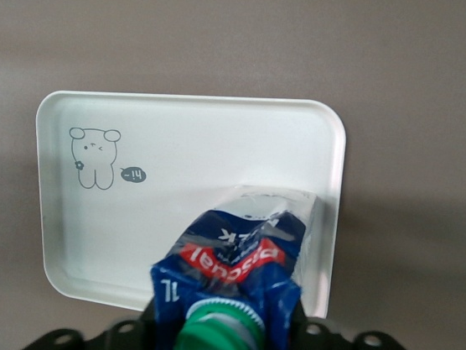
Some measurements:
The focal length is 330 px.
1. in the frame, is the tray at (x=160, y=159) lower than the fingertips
No.
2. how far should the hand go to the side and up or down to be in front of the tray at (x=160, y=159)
Left: 7.9 centimeters; up: 6.5 centimeters.
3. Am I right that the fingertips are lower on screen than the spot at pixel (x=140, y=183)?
Yes.
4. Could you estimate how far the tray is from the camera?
32.0 centimeters.
